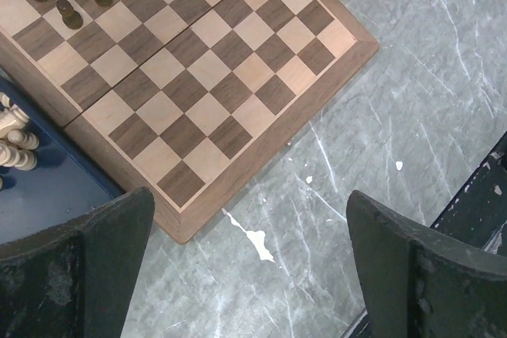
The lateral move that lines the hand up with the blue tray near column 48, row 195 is 18.4 cm left.
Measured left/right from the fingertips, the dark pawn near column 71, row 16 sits 15.9 cm left.
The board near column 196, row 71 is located 19.6 cm from the end effector's fingertips.
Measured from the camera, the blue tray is 29.2 cm away.
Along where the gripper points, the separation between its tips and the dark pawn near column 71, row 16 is 18.8 cm.
